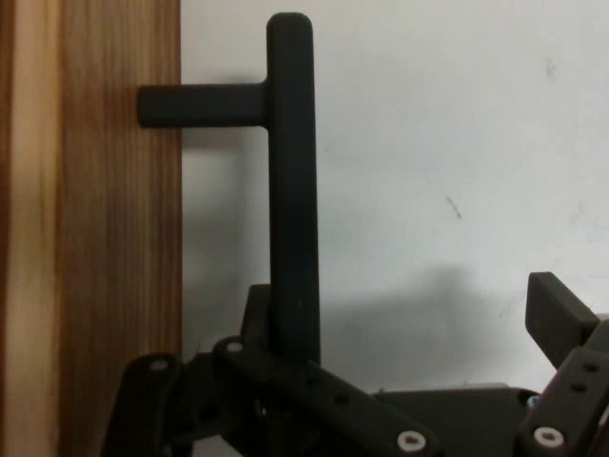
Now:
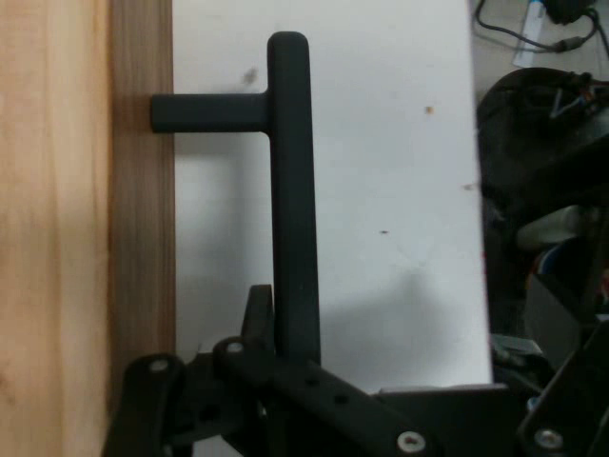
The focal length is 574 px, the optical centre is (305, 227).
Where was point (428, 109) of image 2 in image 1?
out of view
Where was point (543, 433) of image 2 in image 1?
on the gripper
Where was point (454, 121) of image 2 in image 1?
out of view
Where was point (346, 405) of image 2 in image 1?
on the gripper
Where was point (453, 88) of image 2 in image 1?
out of view
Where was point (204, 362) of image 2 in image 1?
on the gripper
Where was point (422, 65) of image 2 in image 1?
out of view
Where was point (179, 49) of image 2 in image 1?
out of view
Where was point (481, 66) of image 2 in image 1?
out of view
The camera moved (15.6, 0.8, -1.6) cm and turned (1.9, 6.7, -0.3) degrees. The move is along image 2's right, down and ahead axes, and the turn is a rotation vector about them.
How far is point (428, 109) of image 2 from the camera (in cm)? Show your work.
In image 1: out of view, so can't triangulate
Estimated depth ≈ 26.5 cm
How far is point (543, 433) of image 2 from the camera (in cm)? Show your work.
In image 1: it moves with the camera, so can't triangulate
Estimated depth ≈ 9.5 cm
